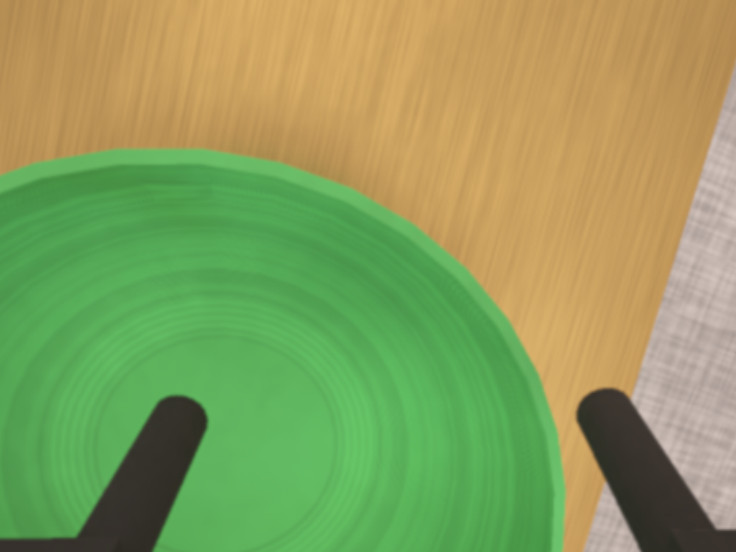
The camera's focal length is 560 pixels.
Given the surface at [373, 234] and the surface at [731, 155], return the one closer to the camera. Reply in plain English.
Answer:
The surface at [373, 234] is the nearer one.
For this image, determine the depth of the surface at [22, 158]. Report lengths in m. Reply in plain English.
Answer:
That's 0.161 meters.
Give me the range from the camera to the bowl near [306, 377]. Report lengths in m. Reply in plain English.
Answer:
Depth: 0.177 meters.
In this picture, how far from the camera is the surface at [588, 128] in m? Reply in plain English.
Answer:
Roughly 0.181 meters.
Give the depth of the surface at [204, 547] relative to the camera. Report lengths in m. Reply in plain English.
Answer:
Around 0.181 meters.
